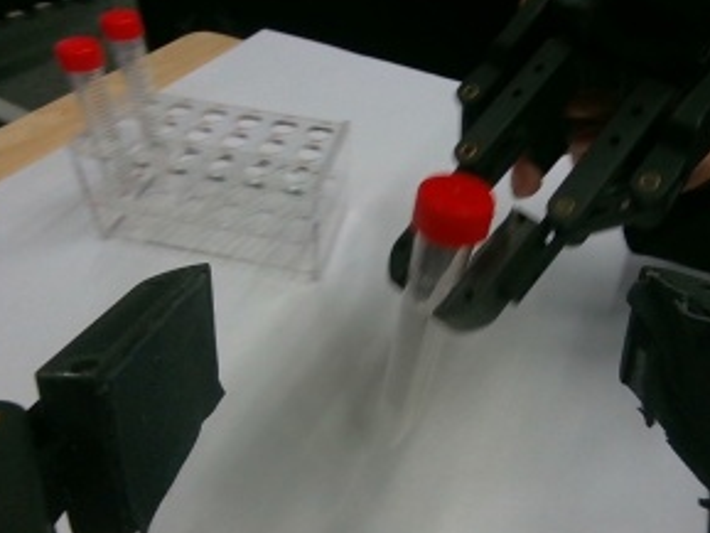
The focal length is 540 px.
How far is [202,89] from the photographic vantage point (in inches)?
20.78

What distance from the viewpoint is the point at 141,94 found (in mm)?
351

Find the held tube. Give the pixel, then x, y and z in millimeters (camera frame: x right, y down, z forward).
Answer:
[453, 210], at (25, -14, 134)

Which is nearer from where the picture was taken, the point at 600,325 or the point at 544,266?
the point at 544,266

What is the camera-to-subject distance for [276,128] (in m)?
0.355

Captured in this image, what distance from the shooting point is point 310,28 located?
1.126 metres

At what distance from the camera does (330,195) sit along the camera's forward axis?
1.095ft

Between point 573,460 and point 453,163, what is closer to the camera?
point 573,460

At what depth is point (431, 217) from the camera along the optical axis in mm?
136

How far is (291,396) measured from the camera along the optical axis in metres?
0.287

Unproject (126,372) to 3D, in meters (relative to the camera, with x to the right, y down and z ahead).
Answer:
(-0.029, 0.013, 0.068)

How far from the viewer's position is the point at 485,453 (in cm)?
26.8

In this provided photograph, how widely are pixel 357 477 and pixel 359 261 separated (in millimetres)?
151

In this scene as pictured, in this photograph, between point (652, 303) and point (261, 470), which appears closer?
point (652, 303)

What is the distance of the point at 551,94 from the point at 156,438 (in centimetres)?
15.5

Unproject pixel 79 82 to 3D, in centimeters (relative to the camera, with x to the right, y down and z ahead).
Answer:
(-15.0, -10.1, 29.8)

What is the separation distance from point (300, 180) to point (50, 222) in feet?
0.636

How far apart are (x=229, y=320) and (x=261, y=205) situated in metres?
0.072
